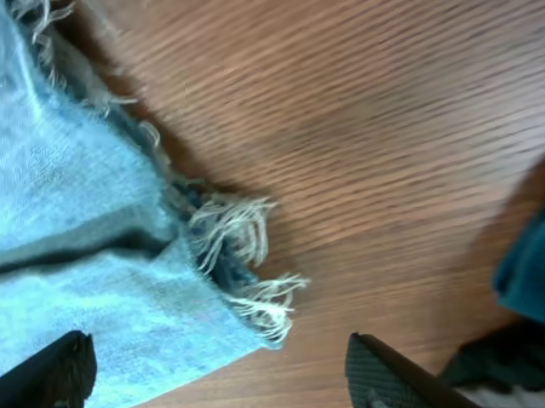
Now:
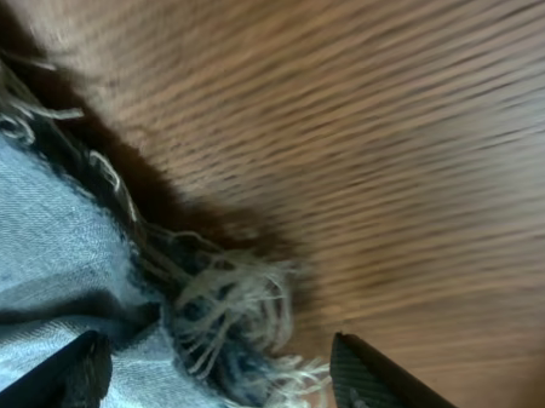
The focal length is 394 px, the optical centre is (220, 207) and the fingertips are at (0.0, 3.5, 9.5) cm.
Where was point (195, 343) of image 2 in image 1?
[202, 249]
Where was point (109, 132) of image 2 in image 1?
[150, 116]
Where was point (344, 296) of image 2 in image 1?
[301, 230]
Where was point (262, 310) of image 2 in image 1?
[245, 232]
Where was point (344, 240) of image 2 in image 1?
[296, 188]
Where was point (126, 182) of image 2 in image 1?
[162, 139]
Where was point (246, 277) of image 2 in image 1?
[234, 215]
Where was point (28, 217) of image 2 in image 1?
[93, 172]
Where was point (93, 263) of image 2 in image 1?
[133, 206]
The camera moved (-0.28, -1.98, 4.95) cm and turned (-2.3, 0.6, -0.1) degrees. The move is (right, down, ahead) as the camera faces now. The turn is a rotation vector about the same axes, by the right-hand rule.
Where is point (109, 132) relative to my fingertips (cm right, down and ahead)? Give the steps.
Same point in image 1: (150, 116)
Lens distortion: small
Corrected for the turn = (150, 116) rotated by (2.3, -0.6, 0.1) degrees = (145, 99)
Disparity in x = 145 - 109 = 36 px
Pixels from centre = 145 - 220 = -75 px
Depth = (focal length * move right - pixels from centre * move ahead) / disparity = (394 * (-0.28) - (-75) * 4.95) / 36 = (-110.32 - (-371.25)) / 36 = 260.93 / 36 = 7.2 cm
Right of the camera = (x - centre x) * depth / focal length = (109 - 220) * 7.2 / 394 = -2.0 cm
Down from the camera = (y - centre y) * depth / focal length = (132 - 207) * 7.2 / 394 = -1.4 cm
From the fingertips = (right, down, depth) - fingertips = (-2.0, -1.4, 7.2) - (0.0, 3.5, 9.5) = (-2.0, -4.9, -2.3) cm
Between the fingers? no
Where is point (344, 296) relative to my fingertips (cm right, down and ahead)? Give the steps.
Same point in image 1: (301, 230)
Lens distortion: small
Corrected for the turn = (301, 230) rotated by (2.3, -0.6, 0.1) degrees = (297, 214)
Disparity in y = 214 - 296 = -82 px
Pixels from centre = 214 - 207 = 7 px
Depth = (focal length * move down - pixels from centre * move ahead) / disparity = (394 * (-1.98) - 7 * 4.95) / (-82) = (-780.12 - 34.65) / (-82) = -814.77 / (-82) = 9.9 cm
Right of the camera = (x - centre x) * depth / focal length = (344 - 220) * 9.9 / 394 = 3.1 cm
Down from the camera = (y - centre y) * depth / focal length = (296 - 207) * 9.9 / 394 = 2.2 cm
From the fingertips = (right, down, depth) - fingertips = (3.1, 2.2, 9.9) - (0.0, 3.5, 9.5) = (3.1, -1.3, 0.4) cm
Between the fingers? maybe
